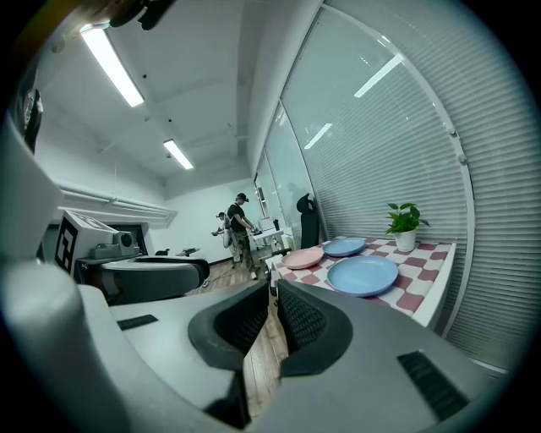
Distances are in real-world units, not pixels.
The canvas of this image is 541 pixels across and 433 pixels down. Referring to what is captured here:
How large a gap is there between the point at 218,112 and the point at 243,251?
295.6cm

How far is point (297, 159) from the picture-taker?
1.33 meters

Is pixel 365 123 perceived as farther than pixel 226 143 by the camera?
No

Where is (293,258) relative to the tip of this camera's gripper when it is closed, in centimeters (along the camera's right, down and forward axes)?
(14.6, 21.5, 67.1)

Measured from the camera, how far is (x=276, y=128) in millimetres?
1560

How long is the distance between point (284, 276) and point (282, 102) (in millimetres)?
1765

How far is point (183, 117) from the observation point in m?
1.86

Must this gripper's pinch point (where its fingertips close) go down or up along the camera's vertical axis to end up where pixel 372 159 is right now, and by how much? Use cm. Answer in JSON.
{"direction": "up", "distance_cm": 37.9}

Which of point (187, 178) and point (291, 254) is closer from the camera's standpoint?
point (291, 254)

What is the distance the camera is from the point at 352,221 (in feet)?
2.82

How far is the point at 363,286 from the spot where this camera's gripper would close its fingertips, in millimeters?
423

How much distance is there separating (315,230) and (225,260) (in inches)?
148.52

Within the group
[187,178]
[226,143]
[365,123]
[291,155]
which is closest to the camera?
[365,123]

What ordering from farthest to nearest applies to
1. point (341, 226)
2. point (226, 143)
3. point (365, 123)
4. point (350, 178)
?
point (226, 143), point (341, 226), point (350, 178), point (365, 123)

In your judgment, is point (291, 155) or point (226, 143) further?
point (226, 143)

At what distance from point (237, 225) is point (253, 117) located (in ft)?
7.57

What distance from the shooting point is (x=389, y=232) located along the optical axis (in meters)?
0.44

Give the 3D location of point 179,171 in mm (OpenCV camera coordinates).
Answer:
(-3180, -1552, 3706)

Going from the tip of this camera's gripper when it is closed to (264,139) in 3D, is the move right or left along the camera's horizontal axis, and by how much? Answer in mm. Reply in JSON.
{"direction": "left", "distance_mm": 129}

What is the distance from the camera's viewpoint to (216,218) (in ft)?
13.20

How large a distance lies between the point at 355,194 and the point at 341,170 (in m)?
0.20

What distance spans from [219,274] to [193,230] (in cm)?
186.2

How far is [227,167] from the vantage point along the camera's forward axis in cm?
419.0

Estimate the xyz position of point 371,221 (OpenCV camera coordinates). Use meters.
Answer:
(0.646, 0.038, 0.701)

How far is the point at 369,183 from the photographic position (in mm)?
650

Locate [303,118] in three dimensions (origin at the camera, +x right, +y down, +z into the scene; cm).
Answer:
(30.3, -91.9, 101.2)

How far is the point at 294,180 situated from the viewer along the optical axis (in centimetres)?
153.6
